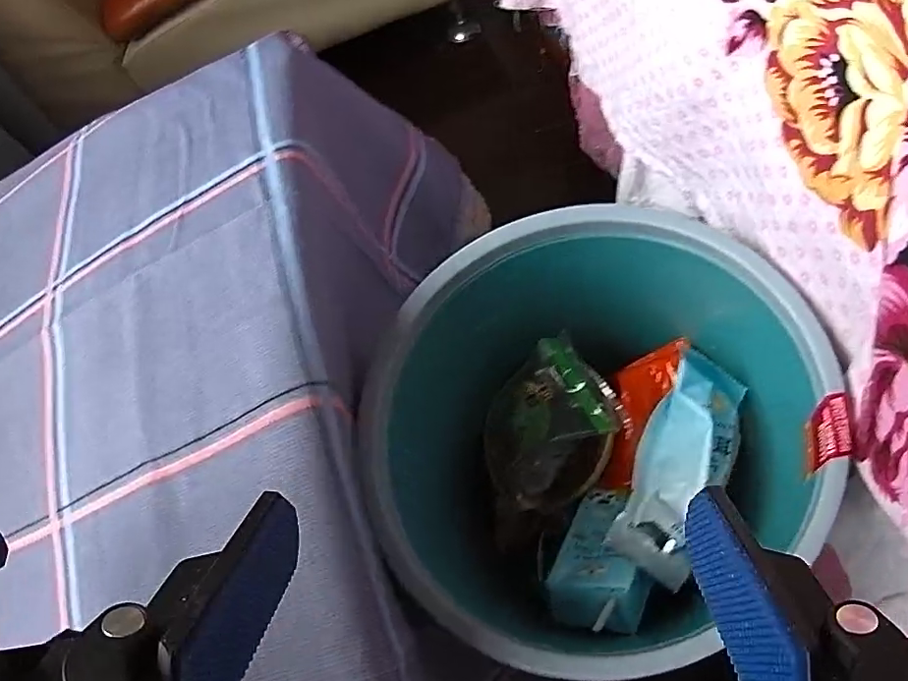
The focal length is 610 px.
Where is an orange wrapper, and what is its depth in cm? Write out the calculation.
Position in the image: (647, 380)
Edges: (600, 484), (657, 349)
Apparent size = √((657 - 600)² + (484 - 349)²) = 147 px
Physical size ≈ 9.3 cm
Depth = focal length · physical size / apparent size = 610 · 9.3 / 147 = 38.6 cm
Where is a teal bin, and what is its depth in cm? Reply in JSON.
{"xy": [630, 279], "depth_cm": 34.6}
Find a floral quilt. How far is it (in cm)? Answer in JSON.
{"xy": [903, 26], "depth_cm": 18.1}
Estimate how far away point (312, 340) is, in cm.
25.7
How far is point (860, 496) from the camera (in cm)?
29.2
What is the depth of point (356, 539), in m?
0.22
